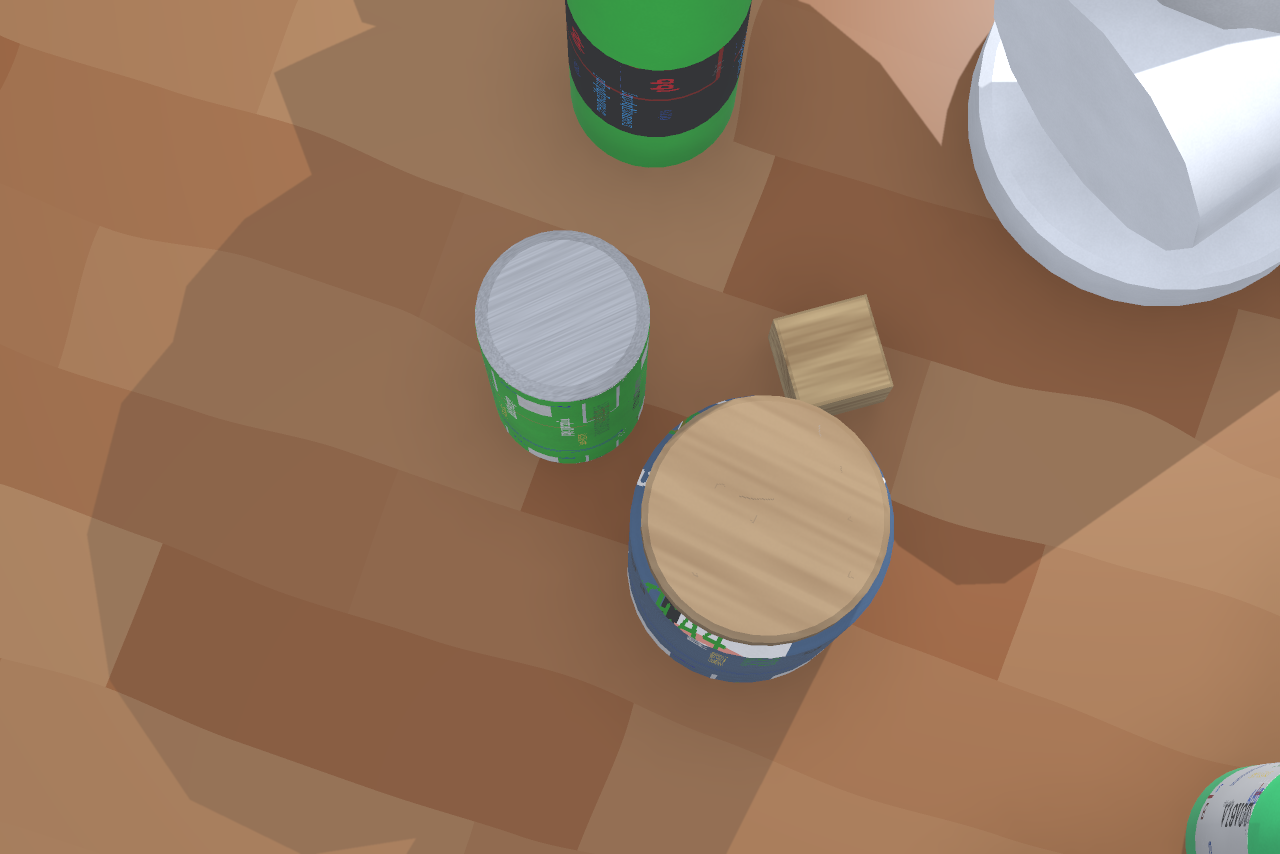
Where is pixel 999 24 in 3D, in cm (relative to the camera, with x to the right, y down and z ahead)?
(11.6, -12.9, 79.9)

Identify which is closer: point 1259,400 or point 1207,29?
point 1207,29

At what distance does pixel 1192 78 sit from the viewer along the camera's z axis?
2.372 ft

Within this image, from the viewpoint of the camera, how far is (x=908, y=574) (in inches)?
34.26

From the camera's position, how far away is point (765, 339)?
88.3 centimetres

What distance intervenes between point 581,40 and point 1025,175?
0.558ft

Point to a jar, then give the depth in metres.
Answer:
(757, 537), 0.726 metres

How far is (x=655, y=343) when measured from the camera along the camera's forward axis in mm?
883

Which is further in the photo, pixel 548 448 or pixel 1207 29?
pixel 548 448

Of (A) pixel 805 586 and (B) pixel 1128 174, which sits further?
(B) pixel 1128 174

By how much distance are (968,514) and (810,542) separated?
0.162 m

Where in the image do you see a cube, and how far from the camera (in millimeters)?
(831, 356), 848 millimeters

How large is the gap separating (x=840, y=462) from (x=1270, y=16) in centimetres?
18.0

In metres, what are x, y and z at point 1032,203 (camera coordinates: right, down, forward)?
(0.135, -0.077, 0.856)

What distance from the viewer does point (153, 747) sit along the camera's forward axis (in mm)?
858

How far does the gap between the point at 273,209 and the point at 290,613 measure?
14.5 cm

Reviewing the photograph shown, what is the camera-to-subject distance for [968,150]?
0.895 m

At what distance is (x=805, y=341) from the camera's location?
2.786 feet

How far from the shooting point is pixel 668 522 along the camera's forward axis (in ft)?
2.383
